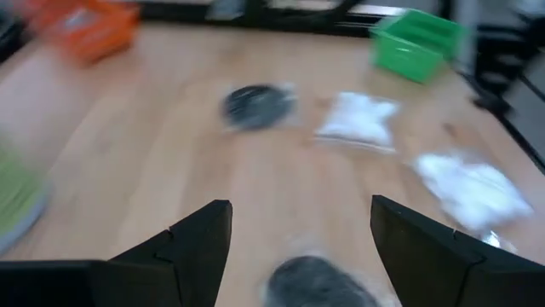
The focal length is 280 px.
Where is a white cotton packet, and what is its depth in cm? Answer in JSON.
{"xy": [483, 203], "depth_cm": 27.3}
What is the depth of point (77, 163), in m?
0.289
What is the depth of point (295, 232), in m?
0.258
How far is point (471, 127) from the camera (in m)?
0.380
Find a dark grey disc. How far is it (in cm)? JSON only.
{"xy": [258, 105], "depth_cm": 37.1}
